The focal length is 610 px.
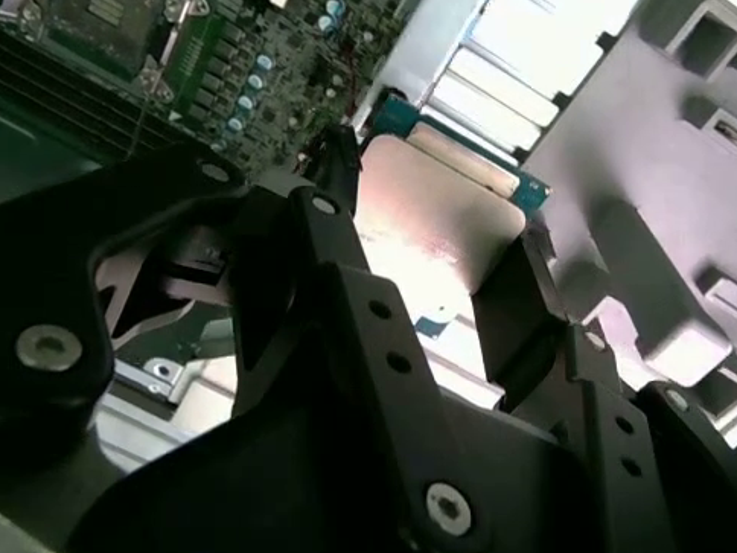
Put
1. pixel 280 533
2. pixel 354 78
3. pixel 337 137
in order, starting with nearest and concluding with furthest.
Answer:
pixel 280 533
pixel 337 137
pixel 354 78

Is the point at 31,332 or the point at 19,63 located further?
the point at 19,63

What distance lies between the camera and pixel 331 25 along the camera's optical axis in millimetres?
317

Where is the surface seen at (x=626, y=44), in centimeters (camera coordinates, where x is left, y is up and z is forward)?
(-14.3, 12.8, 32.5)

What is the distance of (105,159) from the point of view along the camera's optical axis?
1.242ft

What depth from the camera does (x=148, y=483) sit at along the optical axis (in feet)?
0.204

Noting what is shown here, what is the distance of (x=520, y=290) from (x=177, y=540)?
0.337ft

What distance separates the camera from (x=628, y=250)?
1.101 ft

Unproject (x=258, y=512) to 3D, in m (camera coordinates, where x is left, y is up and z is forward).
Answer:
(0.011, -0.025, 0.064)

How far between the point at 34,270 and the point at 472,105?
0.317m

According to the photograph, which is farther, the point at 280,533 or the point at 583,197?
the point at 583,197

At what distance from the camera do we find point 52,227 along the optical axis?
3.20 inches

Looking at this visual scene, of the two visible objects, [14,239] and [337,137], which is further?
[337,137]

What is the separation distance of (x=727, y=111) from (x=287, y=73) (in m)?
0.253

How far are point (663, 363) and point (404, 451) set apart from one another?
228 mm

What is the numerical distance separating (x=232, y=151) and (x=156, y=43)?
73 mm

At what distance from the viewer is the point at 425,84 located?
0.620ft

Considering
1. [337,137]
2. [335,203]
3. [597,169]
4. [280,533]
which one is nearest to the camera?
[280,533]

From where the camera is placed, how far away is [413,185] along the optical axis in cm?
14.5

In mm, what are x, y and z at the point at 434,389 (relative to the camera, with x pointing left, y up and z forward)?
(-9, -15, 80)

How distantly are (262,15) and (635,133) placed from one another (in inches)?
8.83

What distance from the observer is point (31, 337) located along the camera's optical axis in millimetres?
66

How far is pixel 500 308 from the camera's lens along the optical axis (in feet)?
0.485
